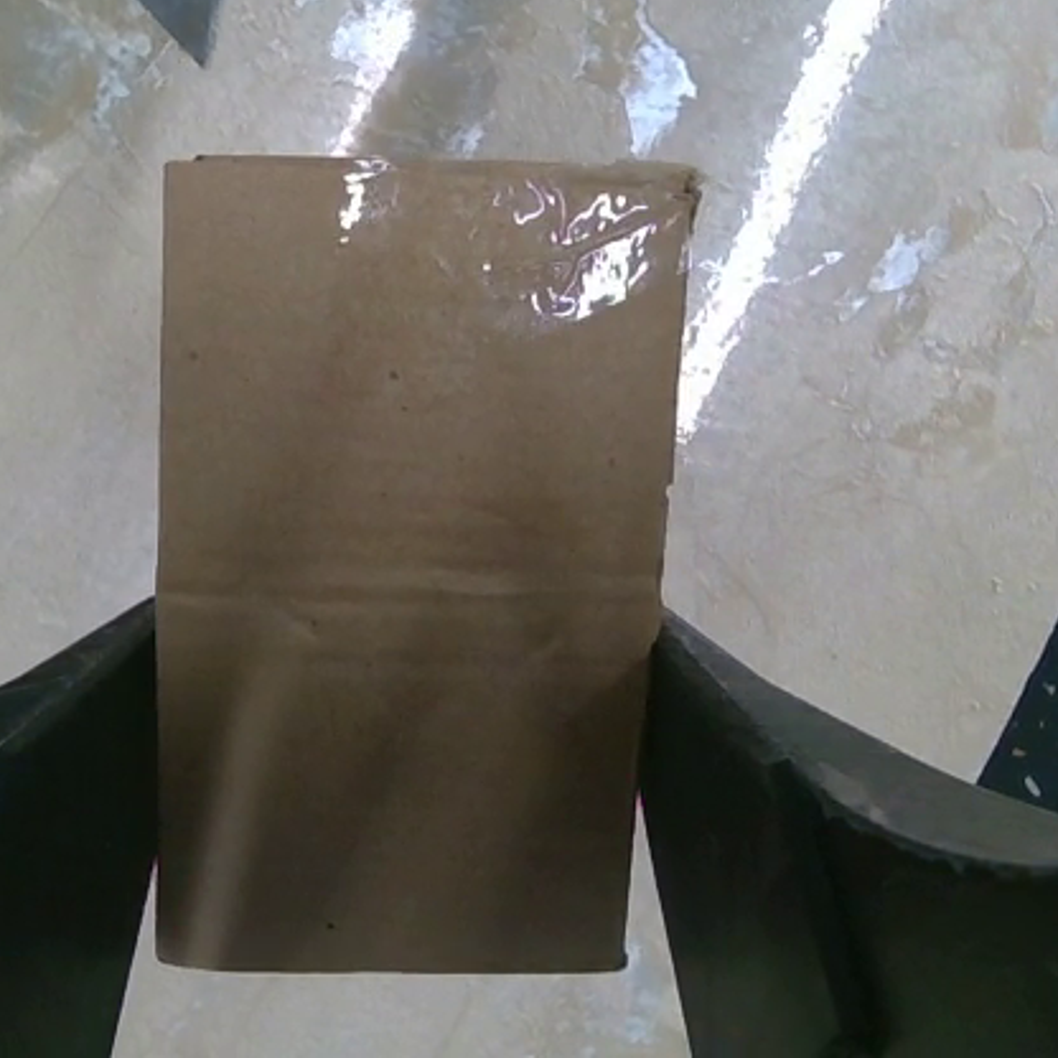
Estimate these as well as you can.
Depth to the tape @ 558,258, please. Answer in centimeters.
Maybe 12 centimeters.
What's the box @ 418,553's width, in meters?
Around 0.06 meters across.
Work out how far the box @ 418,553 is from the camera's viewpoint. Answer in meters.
It's about 0.12 meters away.
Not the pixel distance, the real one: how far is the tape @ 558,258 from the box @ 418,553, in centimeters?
~4 centimeters
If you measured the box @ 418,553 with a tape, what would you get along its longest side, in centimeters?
About 10 centimeters, I think.
